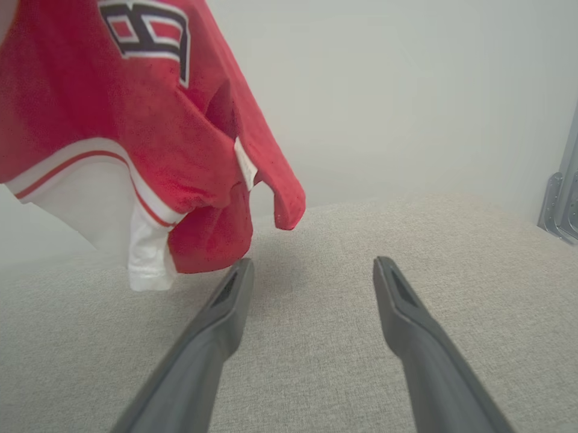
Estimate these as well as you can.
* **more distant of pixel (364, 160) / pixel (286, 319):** pixel (364, 160)
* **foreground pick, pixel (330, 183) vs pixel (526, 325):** pixel (526, 325)
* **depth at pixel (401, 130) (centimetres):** 68.4
